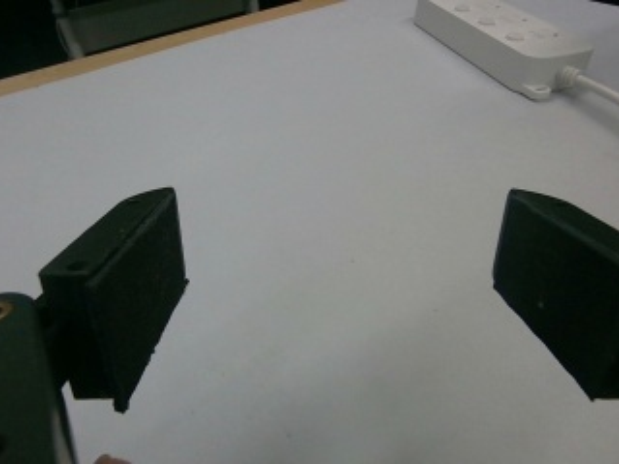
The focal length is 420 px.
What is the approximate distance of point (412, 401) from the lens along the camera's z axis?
0.17 m

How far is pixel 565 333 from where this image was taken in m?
0.09

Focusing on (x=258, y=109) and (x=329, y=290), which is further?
(x=258, y=109)

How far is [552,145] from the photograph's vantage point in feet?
0.98

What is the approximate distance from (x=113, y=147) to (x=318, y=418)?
257 millimetres

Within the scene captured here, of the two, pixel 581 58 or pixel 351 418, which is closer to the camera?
pixel 351 418

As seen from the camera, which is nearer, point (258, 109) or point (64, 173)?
point (64, 173)

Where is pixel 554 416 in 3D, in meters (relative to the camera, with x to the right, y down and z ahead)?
(0.096, 0.073, 0.163)

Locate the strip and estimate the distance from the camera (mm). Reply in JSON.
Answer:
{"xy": [498, 29], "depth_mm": 381}

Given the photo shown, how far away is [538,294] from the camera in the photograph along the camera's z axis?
0.303 ft

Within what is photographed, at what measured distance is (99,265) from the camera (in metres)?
0.07

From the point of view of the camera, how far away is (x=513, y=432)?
6.30 inches

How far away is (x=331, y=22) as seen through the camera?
51.8 cm

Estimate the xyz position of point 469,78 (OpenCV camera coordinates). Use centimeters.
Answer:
(14.7, -14.2, 38.5)

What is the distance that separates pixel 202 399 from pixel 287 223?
4.40 inches

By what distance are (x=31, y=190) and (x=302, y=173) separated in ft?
0.61

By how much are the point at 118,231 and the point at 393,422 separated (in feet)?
0.43

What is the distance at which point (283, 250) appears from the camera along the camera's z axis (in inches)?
9.24
